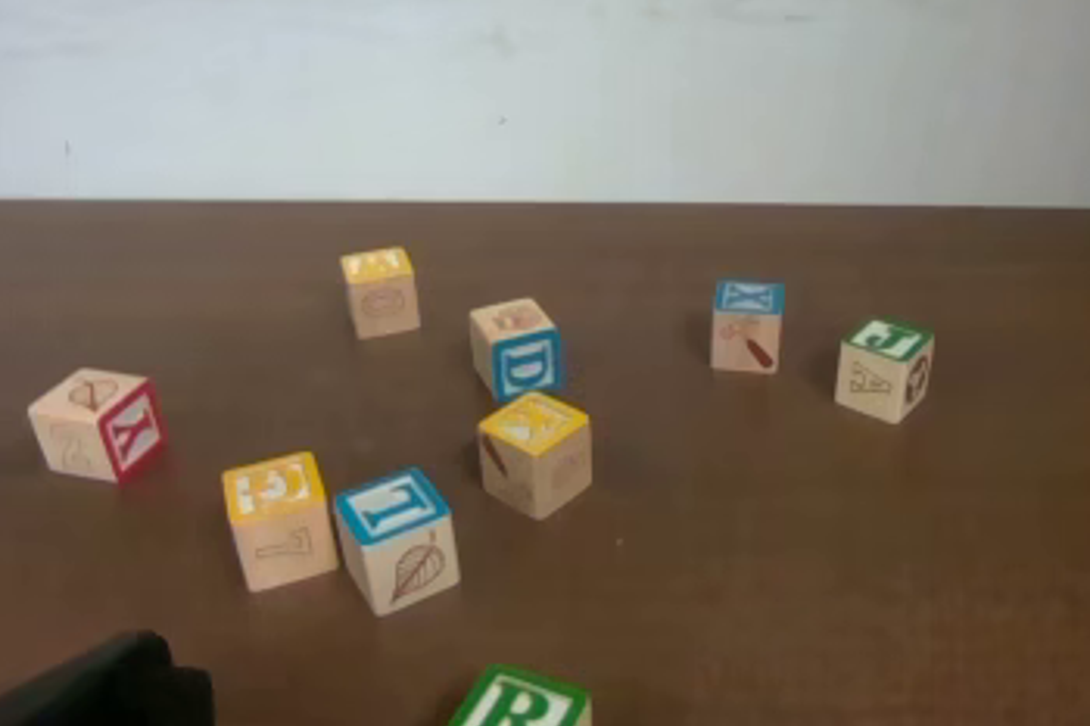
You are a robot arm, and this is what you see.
Let's figure out how wide the plain cube seen at <889, 347> is.
Answer:
It measures about 3.6 centimetres.
